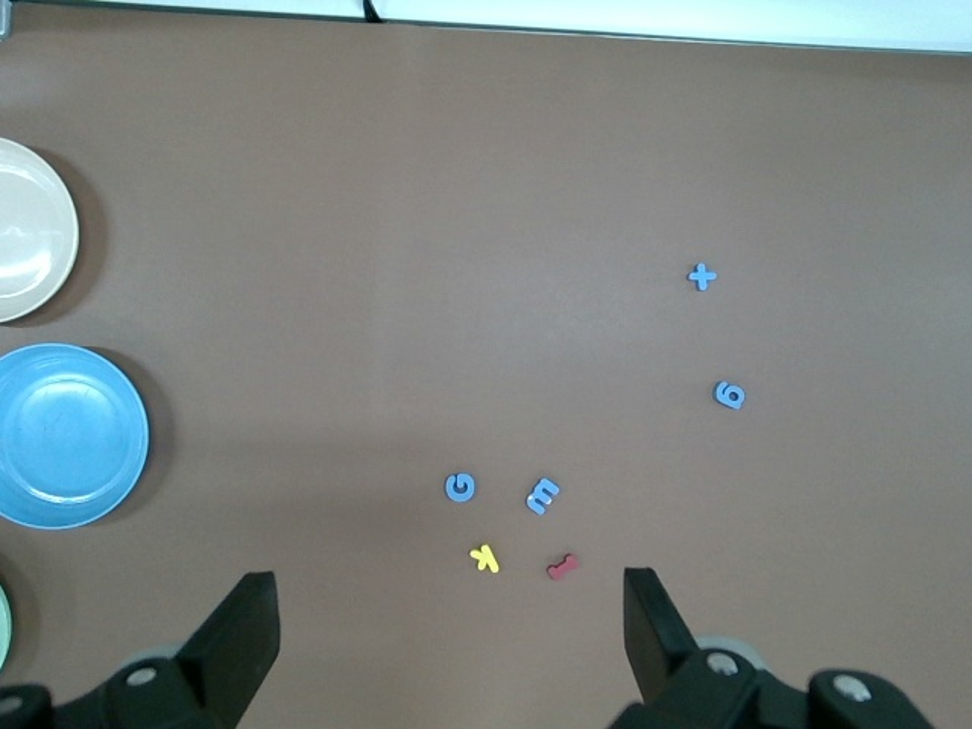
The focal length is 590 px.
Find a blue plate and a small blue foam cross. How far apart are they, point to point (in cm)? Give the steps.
Blue plate: pixel (72, 413), depth ≈ 63.6 cm
Small blue foam cross: pixel (700, 274), depth ≈ 65.9 cm
Offset across the image ≈ 71.1 cm
Depth offset = 65.9 - 63.6 = 2.3 cm
Distance = √(offset across the image² + depth offset²) = √(71.1² + 2.3²) = 71.1 cm
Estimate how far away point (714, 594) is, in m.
0.663
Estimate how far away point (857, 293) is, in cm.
66.4
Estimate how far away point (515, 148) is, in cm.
65.4
